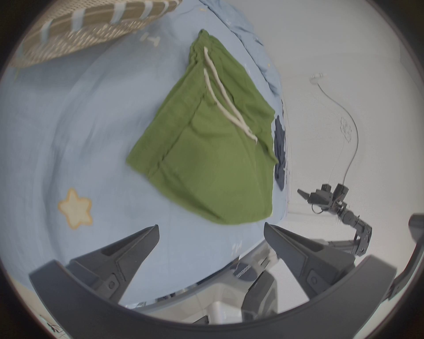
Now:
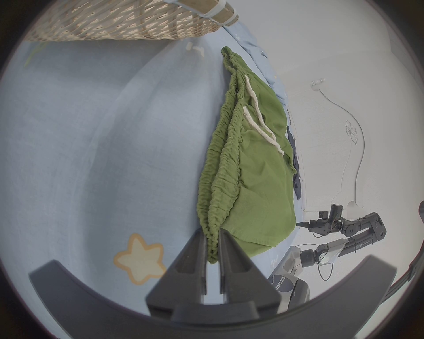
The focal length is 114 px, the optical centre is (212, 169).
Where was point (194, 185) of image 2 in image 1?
[119, 158]
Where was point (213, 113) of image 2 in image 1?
[153, 96]
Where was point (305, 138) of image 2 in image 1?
[297, 131]
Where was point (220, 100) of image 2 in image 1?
[167, 83]
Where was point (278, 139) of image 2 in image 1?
[248, 121]
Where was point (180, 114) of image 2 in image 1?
[116, 100]
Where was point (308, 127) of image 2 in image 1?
[302, 119]
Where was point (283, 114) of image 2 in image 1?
[252, 97]
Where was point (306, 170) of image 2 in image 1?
[294, 163]
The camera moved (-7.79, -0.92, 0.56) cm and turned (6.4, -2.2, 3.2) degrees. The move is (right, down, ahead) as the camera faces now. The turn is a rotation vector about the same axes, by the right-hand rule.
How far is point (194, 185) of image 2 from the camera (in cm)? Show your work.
In image 1: (119, 158)
Lens distortion: too large to triangulate
Depth by eye ≈ 9.8 cm
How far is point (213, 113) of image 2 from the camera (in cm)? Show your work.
In image 1: (153, 96)
Lens distortion: too large to triangulate
Depth by eye ≈ 13.1 cm
